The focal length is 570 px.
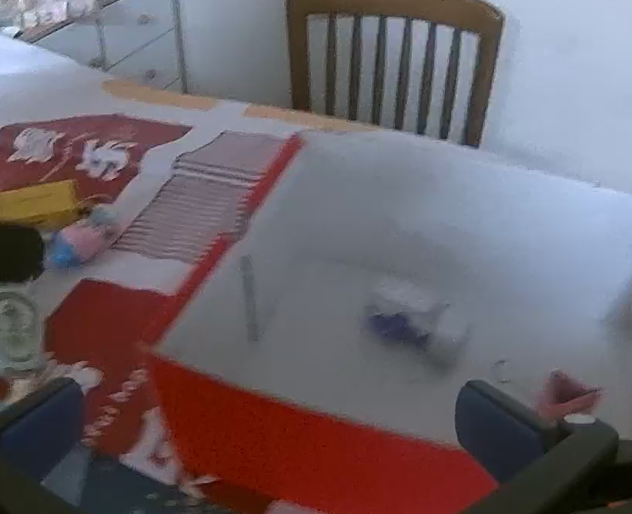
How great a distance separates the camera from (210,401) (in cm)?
24.0

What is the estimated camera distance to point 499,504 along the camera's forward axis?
6.7cm

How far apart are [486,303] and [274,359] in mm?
161

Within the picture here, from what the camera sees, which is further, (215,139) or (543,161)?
(543,161)

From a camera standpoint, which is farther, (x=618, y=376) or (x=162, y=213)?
(x=162, y=213)

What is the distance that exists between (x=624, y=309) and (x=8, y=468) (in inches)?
16.30

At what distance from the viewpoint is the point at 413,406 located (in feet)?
1.11

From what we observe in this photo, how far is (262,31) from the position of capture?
1259 millimetres

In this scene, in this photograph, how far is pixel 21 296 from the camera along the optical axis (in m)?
0.38

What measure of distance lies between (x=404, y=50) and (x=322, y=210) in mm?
879

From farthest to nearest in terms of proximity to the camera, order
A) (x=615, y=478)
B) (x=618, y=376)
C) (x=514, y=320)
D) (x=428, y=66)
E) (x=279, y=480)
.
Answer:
1. (x=428, y=66)
2. (x=514, y=320)
3. (x=618, y=376)
4. (x=279, y=480)
5. (x=615, y=478)

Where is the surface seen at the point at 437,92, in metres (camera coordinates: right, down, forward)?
(0.271, -0.360, 1.211)

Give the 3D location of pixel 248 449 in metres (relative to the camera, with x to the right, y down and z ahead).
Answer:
(-0.031, 0.091, 0.260)

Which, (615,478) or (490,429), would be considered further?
(490,429)

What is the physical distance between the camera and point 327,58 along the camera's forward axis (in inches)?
47.29

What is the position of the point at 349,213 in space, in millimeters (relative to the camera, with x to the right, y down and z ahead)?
(24, -32, 412)

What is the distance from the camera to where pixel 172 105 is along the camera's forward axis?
66.6 centimetres

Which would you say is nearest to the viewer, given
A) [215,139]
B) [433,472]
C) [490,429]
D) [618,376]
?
[490,429]

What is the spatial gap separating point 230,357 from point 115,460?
94 mm

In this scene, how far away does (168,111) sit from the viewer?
65.0cm

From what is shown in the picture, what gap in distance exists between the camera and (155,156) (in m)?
0.54

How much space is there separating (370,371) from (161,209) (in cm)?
24.4

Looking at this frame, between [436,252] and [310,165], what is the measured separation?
0.360ft
